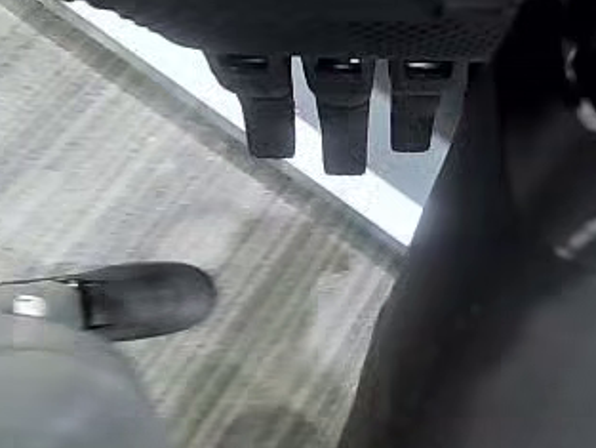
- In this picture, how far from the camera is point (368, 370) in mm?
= 81
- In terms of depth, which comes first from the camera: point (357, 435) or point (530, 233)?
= point (530, 233)
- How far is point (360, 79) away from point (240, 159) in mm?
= 509
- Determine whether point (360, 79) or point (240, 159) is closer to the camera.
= point (360, 79)
